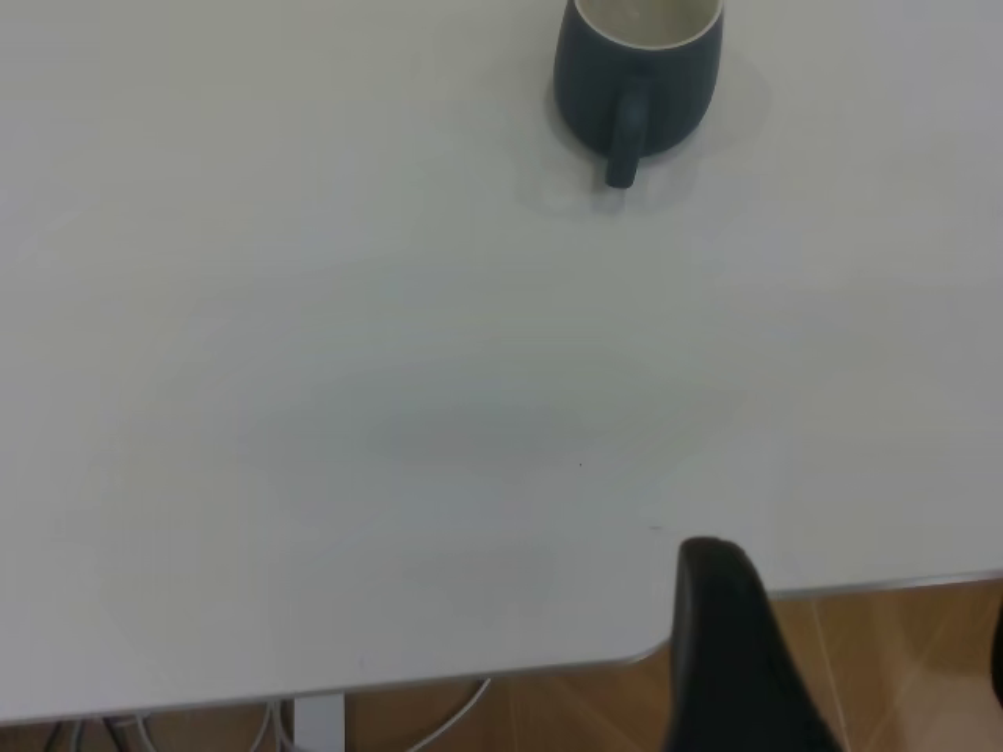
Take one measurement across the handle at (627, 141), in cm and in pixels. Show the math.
Actual size ≈ 6.0 cm
Edges: (620, 187), (638, 82)
Size in the image = √((638 - 620)² + (187 - 82)²) = 107 px
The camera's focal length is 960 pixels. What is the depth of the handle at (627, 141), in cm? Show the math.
Depth = focal length · actual size / size in the image = 960 · 6.0 / 107 = 53.8 cm
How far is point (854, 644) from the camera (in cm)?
122.4
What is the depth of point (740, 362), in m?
0.510
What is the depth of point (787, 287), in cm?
53.1
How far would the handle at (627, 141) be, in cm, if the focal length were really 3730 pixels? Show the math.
Depth = focal length · actual size / size in the image = 3730 · 6.0 / 107 = 209.2 cm
